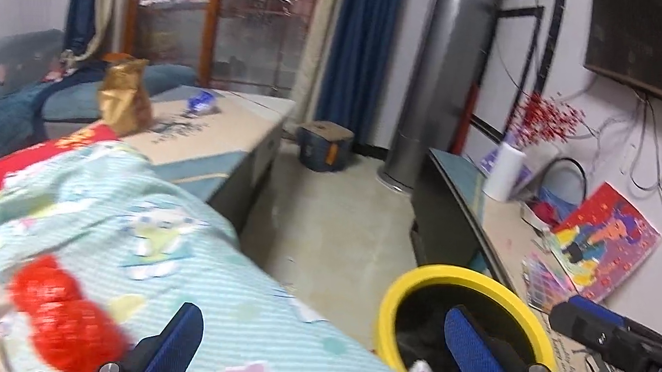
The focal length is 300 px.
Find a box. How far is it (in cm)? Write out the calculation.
Position in the image: (324, 144)
Edges: (299, 146), (351, 146)
Span in pixels = 351 - 299 = 52 px
True span: about 32.2 cm
Distance = focal length * true span / span in pixels = 300 * 32.2 / 52 = 185.8 cm
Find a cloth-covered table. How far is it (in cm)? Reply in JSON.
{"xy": [249, 295], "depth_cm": 24.1}
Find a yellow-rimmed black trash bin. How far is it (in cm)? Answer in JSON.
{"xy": [461, 276], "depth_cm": 41.7}
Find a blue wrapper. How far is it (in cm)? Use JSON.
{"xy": [202, 100], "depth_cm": 106.4}
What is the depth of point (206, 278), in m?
0.242
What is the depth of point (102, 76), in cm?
135.4
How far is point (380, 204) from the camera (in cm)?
163.2
